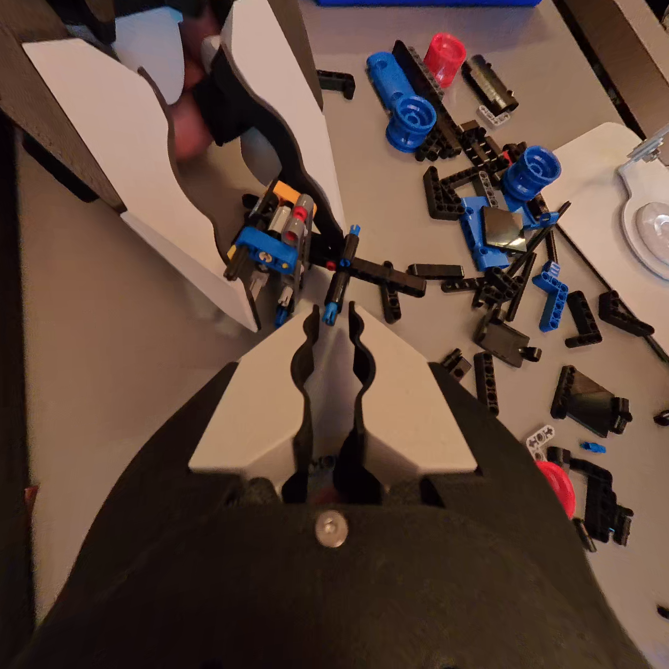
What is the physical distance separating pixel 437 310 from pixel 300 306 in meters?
0.089

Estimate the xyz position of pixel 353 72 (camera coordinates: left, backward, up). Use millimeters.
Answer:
(-15, -224, 209)

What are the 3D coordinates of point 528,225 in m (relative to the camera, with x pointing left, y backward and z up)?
(-0.138, -0.200, 0.078)

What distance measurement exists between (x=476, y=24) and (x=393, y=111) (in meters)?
0.192

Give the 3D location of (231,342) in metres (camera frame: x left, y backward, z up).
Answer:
(0.056, -0.151, -0.004)

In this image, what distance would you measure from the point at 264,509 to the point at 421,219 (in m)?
0.202

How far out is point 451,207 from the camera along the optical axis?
19.9 centimetres

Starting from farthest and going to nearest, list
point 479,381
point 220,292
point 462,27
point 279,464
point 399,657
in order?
point 462,27 → point 479,381 → point 220,292 → point 279,464 → point 399,657

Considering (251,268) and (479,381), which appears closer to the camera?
(251,268)

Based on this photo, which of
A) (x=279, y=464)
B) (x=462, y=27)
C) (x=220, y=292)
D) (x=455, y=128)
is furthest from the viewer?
(x=462, y=27)

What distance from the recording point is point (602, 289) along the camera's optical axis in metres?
0.218

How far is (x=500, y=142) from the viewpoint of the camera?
239mm

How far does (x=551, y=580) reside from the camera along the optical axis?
0.047 meters

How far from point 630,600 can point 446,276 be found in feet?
0.692

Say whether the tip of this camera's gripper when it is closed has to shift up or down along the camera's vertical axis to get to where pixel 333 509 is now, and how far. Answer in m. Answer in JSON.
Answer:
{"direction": "down", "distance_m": 0.047}

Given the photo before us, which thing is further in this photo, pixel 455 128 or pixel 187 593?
pixel 455 128

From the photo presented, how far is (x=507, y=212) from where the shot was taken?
204 millimetres

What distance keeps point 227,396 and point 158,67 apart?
0.123 meters

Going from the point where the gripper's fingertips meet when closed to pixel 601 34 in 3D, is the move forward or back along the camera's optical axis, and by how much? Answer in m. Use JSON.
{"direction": "forward", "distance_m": 0.172}

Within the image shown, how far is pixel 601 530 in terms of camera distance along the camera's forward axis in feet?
0.516

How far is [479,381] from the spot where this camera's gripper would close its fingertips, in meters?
0.100

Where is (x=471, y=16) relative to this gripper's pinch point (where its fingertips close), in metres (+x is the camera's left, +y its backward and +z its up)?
(-0.136, -0.126, 0.301)

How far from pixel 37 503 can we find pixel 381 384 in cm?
15.3

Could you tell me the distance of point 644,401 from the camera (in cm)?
19.7

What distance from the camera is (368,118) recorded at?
0.215 metres

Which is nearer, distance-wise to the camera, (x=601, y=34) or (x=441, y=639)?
(x=441, y=639)

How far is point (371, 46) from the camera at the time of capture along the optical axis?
0.237m
